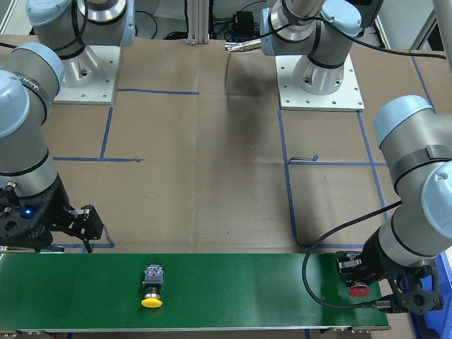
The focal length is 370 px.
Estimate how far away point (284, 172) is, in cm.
97.4
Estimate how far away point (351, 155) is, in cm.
100.5
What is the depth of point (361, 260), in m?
0.57
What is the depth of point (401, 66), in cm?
120.7
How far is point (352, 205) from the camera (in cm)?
93.3
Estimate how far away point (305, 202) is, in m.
0.93
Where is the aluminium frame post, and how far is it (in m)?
(198, 11), 1.089 m
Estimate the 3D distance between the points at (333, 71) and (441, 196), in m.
0.74
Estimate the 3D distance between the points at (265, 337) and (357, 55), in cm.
94.4
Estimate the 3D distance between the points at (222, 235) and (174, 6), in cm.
196.6
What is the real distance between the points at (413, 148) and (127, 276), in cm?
57.0
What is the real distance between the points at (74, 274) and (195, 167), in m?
0.39
